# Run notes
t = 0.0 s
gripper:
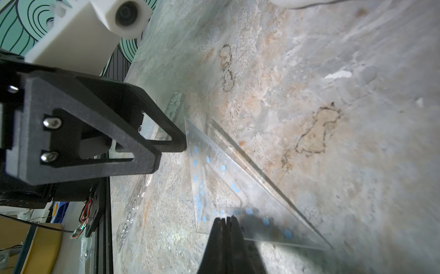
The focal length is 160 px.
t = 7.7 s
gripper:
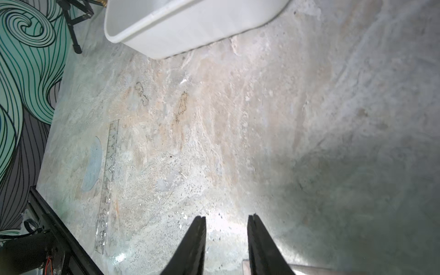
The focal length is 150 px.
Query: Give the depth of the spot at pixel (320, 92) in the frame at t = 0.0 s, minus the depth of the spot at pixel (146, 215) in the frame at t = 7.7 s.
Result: -4.8 in
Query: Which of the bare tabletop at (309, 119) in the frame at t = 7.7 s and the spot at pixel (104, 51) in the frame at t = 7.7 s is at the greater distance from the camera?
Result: the spot at pixel (104, 51) in the frame at t = 7.7 s
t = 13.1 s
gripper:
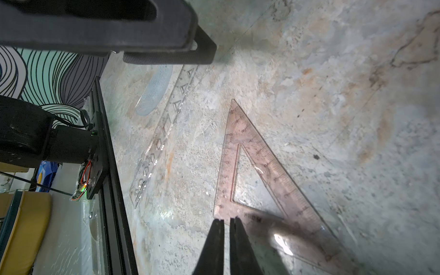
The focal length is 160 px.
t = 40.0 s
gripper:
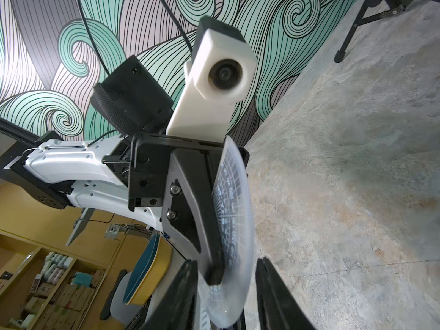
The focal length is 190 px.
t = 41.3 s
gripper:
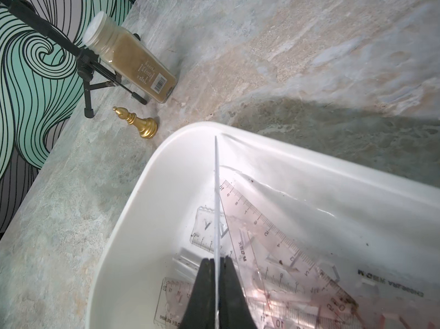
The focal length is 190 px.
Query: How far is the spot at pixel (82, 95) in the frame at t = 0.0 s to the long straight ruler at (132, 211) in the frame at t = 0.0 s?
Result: 6.3 in
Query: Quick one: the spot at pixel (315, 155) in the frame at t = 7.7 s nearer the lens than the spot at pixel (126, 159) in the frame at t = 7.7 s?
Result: yes
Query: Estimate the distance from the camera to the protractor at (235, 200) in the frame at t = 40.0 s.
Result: 3.5 in
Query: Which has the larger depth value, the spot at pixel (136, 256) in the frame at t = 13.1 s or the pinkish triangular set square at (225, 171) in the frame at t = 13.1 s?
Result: the spot at pixel (136, 256) in the frame at t = 13.1 s
